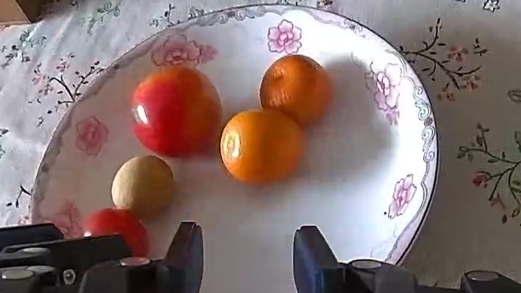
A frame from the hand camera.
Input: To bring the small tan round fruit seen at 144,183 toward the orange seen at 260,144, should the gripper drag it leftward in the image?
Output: No.
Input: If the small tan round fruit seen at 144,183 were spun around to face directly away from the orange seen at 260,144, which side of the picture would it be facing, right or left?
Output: Left.
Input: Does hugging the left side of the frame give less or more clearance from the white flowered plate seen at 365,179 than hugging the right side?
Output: More.
